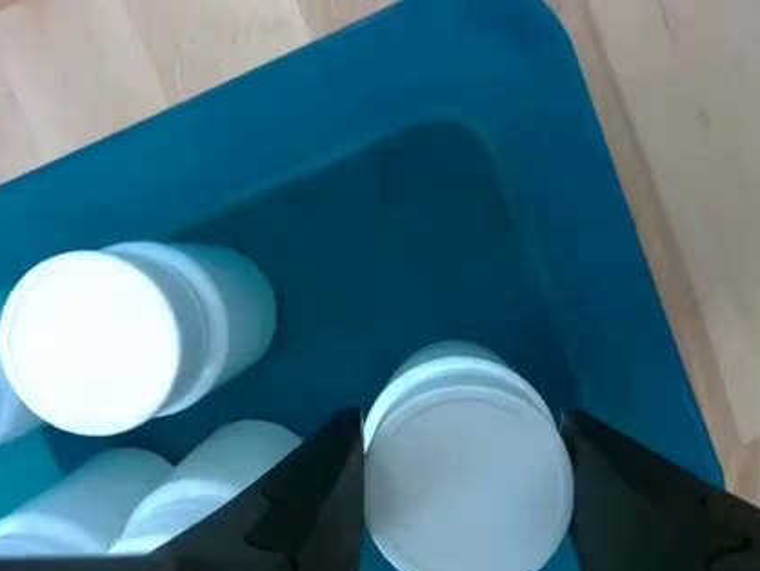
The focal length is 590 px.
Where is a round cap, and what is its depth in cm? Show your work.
Pixel: (90, 337)
Edge pixels: (90, 251), (90, 435)
Size in the image = 435 - 251 = 184 px
Actual size ~ 3.5 cm
Distance = focal length * actual size / size in the image = 590 * 3.5 / 184 = 11.2 cm
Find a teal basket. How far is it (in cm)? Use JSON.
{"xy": [393, 164], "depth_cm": 17.4}
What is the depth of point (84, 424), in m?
0.112
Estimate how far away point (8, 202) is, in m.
0.177
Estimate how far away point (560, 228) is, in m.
0.174
